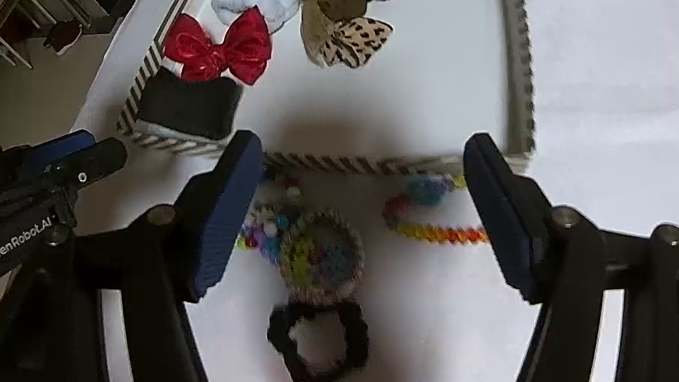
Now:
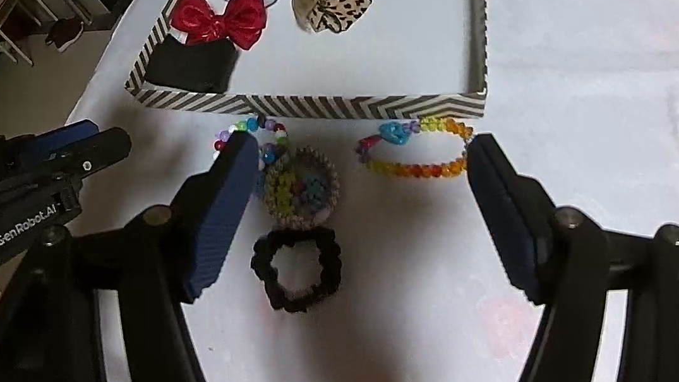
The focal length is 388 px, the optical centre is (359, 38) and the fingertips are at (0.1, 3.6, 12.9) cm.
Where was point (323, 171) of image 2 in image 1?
[344, 237]
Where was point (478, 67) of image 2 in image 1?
[520, 118]
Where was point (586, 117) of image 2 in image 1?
[633, 167]
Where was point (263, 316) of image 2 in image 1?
out of view
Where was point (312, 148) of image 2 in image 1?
[332, 212]
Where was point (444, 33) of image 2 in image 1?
[478, 69]
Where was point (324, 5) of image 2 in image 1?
[338, 36]
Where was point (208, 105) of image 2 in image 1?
[209, 153]
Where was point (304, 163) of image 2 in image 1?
[322, 228]
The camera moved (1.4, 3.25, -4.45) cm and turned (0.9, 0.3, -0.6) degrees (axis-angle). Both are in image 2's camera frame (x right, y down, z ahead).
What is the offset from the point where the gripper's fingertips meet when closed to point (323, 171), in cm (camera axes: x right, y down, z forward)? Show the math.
Same point in image 1: (344, 237)
Lens distortion: too large to triangulate
Depth ≈ 25.7 cm
Right of the camera ≈ -2.5 cm
Down from the camera ≈ 9.2 cm
Offset = (right, down, depth) − fingertips = (-2.5, 9.2, 25.7) − (0.1, 3.6, 12.9) = (-2.6, 5.6, 12.8) cm
Between the fingers? no
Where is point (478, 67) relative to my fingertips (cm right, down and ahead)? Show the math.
Same point in image 1: (520, 118)
Lens distortion: significant, but it mostly cancels in the depth
Without the rotation = (520, 118) rotated by (-0.9, -0.3, 0.6) degrees = (517, 126)
Parallax in y = 126 − 67 = 59 px
Pixels from centre = 126 − 38 = 88 px
Depth = (focal length × move down − pixels from centre × move ahead) ÷ parallax = (388 × 3.25 − 88 × (-4.45)) ÷ 59 = (1261 − (-391.6)) ÷ 59 = 1652.6 ÷ 59 = 28.0 cm
Right of the camera ≈ 8.9 cm
Down from the camera ≈ 2.2 cm
Offset = (right, down, depth) − fingertips = (8.9, 2.2, 28.0) − (0.1, 3.6, 12.9) = (8.8, -1.4, 15.1) cm
Between the fingers? no
